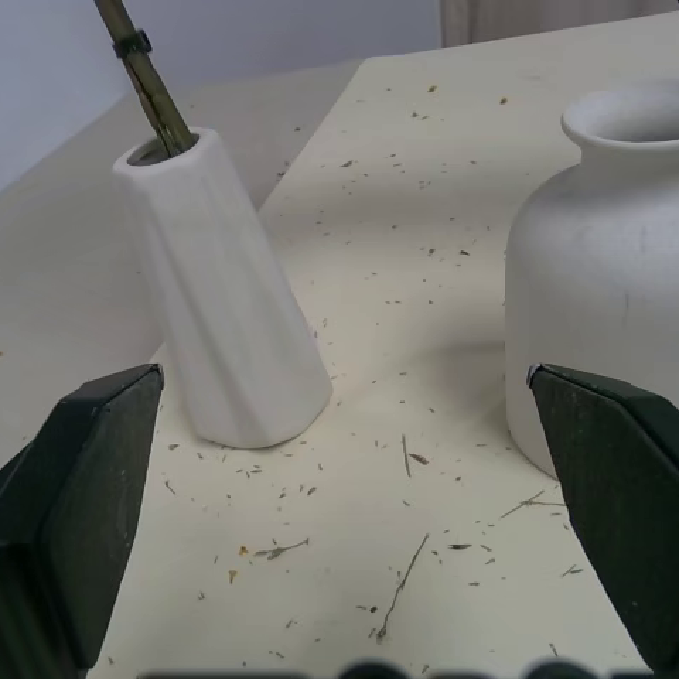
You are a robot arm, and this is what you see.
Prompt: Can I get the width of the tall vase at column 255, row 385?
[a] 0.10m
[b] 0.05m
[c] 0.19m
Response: [b]

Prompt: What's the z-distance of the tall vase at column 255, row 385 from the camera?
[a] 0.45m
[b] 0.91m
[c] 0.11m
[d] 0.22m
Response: [d]

